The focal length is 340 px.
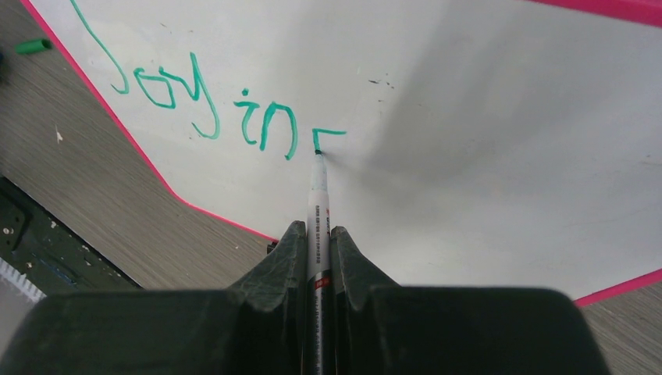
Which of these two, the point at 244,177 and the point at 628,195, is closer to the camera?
the point at 628,195

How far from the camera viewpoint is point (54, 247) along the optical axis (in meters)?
0.445

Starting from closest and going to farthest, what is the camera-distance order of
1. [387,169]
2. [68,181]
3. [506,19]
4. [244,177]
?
[506,19], [387,169], [244,177], [68,181]

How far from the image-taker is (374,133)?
0.173 metres

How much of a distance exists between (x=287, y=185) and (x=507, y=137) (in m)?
0.148

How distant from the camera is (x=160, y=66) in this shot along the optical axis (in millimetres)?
183

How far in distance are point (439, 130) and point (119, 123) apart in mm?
235

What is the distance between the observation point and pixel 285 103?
0.178 metres

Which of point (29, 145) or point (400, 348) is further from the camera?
point (29, 145)

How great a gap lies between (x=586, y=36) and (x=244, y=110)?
15.5 centimetres

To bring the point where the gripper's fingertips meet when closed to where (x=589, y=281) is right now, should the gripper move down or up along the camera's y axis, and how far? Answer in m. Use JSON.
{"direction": "down", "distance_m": 0.036}

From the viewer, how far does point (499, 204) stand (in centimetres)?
18.1

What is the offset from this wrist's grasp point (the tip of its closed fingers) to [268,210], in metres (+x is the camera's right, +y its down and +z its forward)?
(-0.048, -0.002, 0.144)

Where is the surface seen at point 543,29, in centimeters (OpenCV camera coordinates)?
(6.8, -5.1, 10.4)

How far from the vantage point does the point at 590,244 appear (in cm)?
17.8

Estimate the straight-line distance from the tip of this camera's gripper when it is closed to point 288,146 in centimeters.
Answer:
7.7

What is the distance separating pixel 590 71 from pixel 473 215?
0.338 feet

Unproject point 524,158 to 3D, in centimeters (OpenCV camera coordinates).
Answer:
(8.9, -1.5, 15.1)

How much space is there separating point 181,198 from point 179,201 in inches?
1.82

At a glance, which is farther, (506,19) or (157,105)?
(157,105)

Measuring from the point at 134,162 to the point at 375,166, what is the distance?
327 millimetres

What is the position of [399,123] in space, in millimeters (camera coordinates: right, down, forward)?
(35, -33, 161)

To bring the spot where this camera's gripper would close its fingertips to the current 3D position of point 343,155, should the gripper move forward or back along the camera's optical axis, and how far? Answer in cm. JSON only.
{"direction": "forward", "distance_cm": 4.6}

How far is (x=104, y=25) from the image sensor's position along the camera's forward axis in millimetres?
171

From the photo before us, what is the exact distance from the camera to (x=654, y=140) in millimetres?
116

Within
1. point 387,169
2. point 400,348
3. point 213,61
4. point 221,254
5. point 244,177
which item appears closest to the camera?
point 400,348

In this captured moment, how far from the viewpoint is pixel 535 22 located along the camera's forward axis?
104mm
